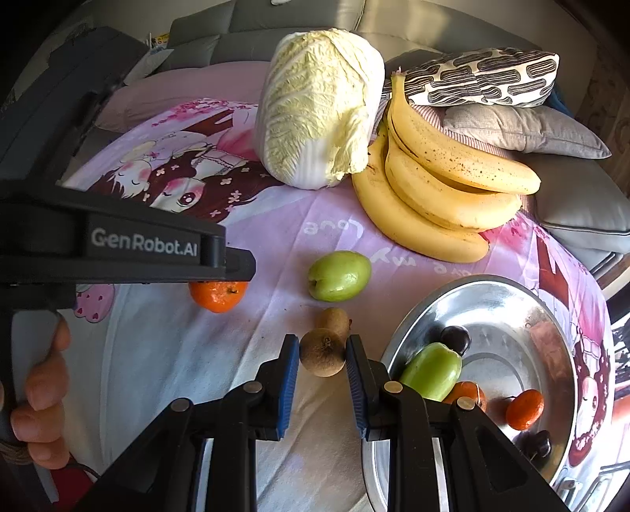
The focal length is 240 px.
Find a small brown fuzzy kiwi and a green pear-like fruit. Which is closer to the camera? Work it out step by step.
Small brown fuzzy kiwi: pixel (322, 349), depth ~ 11.7 cm
Green pear-like fruit: pixel (340, 274), depth ~ 16.3 cm
Depths: 11.7 < 16.3
Answer: small brown fuzzy kiwi
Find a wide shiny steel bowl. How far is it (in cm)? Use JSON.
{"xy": [519, 349], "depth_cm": 16.7}
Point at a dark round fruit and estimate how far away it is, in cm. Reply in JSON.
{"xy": [453, 336], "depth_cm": 15.9}
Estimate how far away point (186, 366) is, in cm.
14.7
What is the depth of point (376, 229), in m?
0.223
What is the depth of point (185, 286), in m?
0.179
